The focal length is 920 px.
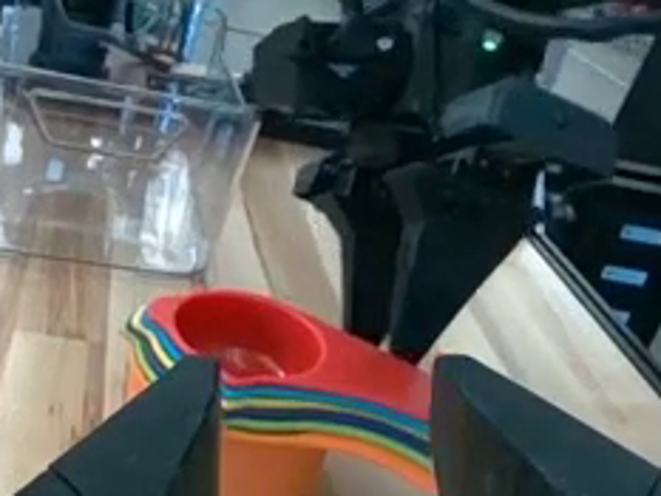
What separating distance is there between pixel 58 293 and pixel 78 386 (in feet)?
0.26

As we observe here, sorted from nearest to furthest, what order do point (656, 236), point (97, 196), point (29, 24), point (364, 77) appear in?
point (364, 77), point (97, 196), point (29, 24), point (656, 236)

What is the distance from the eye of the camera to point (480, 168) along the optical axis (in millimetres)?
365

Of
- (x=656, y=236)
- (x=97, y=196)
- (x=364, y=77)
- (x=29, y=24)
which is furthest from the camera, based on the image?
(x=656, y=236)

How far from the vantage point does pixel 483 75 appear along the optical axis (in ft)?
1.24

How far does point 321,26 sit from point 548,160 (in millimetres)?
105

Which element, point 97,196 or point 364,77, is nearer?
point 364,77

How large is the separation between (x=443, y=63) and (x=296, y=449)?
6.49 inches

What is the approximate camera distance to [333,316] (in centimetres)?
52.6

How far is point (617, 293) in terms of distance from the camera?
0.91m

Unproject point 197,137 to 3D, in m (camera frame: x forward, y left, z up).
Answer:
(0.481, 0.071, 0.058)

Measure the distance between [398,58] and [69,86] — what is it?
17.4cm

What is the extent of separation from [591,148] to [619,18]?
58 mm

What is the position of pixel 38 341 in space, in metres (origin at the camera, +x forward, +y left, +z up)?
(0.421, 0.137, -0.044)

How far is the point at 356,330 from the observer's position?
40.9 cm

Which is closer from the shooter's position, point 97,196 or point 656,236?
point 97,196

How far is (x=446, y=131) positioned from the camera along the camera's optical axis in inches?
13.78

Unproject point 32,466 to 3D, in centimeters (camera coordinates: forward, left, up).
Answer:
(34.6, 11.5, -8.4)

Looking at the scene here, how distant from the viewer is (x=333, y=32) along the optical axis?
0.37 metres

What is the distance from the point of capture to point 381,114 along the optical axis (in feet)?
1.29

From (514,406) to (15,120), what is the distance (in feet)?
1.37

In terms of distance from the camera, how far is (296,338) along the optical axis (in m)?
0.35
